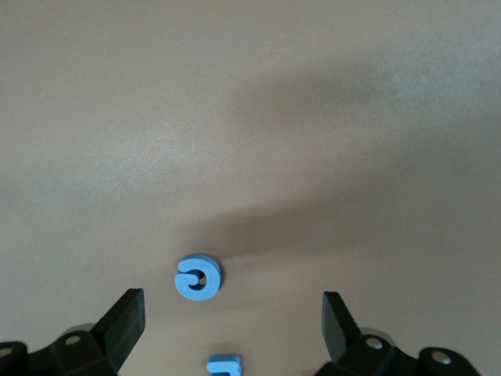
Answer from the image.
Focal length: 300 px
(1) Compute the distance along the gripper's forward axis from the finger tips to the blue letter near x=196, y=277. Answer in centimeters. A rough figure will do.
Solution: In the gripper's forward direction, the gap from the tips to the blue letter near x=196, y=277 measures 5 cm.
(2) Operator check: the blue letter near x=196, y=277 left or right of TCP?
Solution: Aligning the TCP with the blue letter near x=196, y=277 requires a shift to the left.
